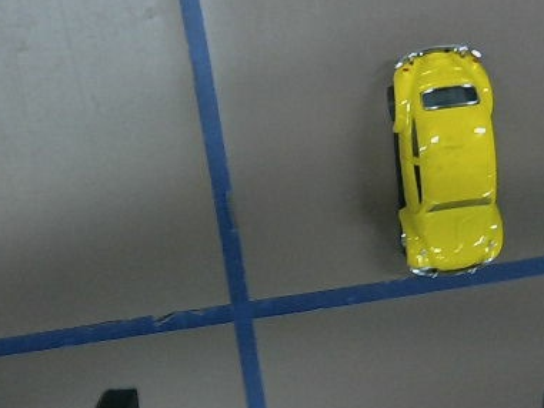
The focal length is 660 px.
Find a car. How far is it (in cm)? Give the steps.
Pixel: (440, 94)
Opposite edges: (436, 48), (456, 271)
Size in pixels = sqrt((456 - 436)**2 + (271 - 48)**2) = 224 px
True size ~ 10.9 cm
Distance = focal length * true size / size in pixels = 660 * 10.9 / 224 = 32.1 cm
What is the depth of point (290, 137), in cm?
33.8
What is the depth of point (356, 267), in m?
0.349
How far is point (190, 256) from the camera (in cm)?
34.8
